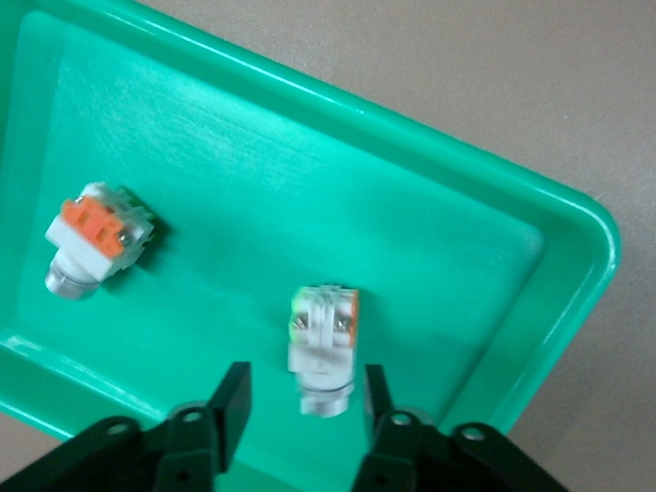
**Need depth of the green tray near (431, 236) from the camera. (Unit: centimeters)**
Approx. 20 cm

